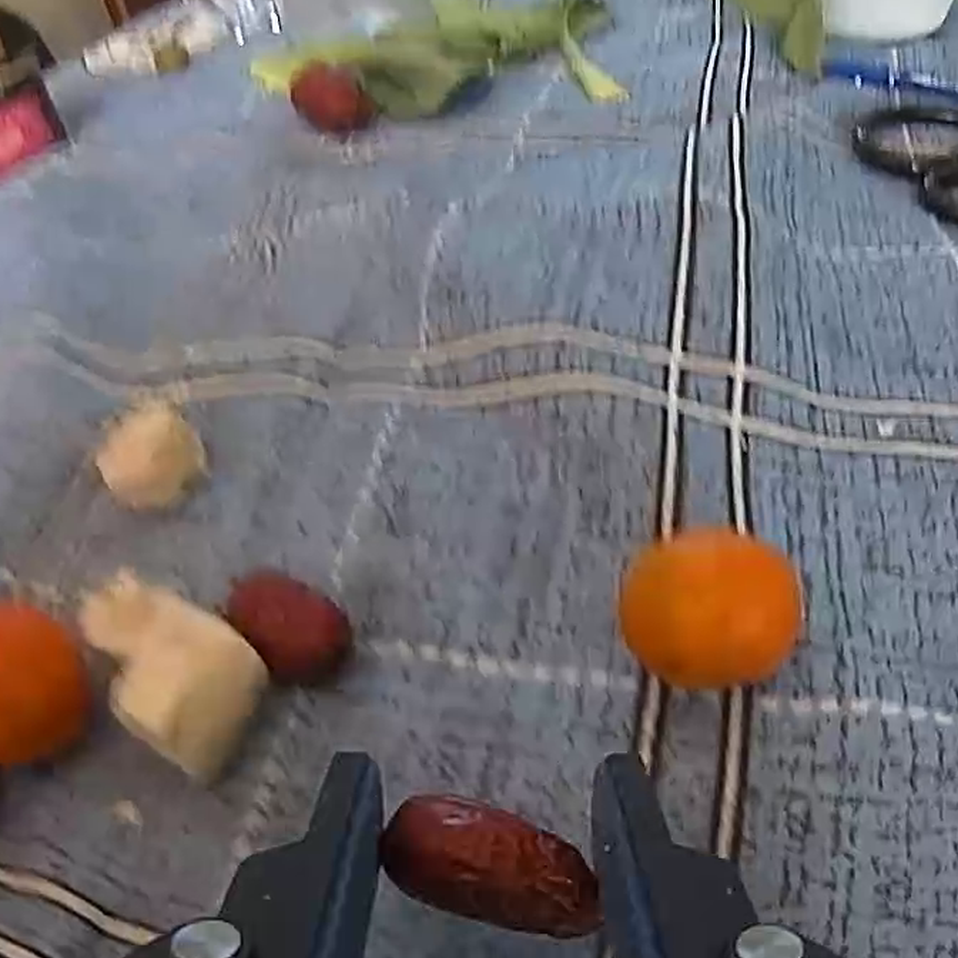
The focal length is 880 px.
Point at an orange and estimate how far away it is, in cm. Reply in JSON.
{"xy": [707, 603], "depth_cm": 13.9}
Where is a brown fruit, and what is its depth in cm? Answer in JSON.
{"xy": [455, 854], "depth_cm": 11.5}
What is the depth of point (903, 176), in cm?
25.9
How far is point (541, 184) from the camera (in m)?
0.270
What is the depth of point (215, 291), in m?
0.266
